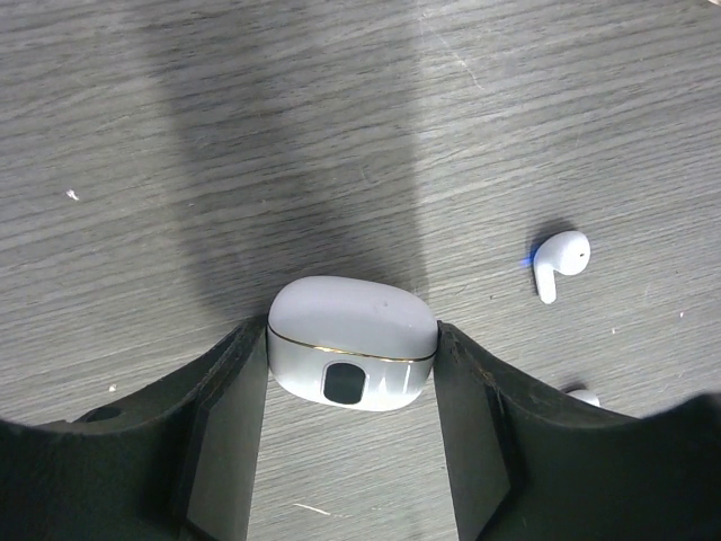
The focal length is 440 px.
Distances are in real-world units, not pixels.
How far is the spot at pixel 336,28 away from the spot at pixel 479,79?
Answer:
4.1 centimeters
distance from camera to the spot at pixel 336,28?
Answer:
10.5 centimeters
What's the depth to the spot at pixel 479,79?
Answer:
12.0 centimeters
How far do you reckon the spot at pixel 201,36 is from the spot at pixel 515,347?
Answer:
15.9 centimeters
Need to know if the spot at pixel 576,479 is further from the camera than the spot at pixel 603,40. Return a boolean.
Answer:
False
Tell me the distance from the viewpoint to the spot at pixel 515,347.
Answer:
18.7 centimeters
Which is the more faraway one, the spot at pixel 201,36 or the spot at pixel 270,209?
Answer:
The spot at pixel 270,209
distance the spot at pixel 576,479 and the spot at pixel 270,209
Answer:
10.1 centimeters
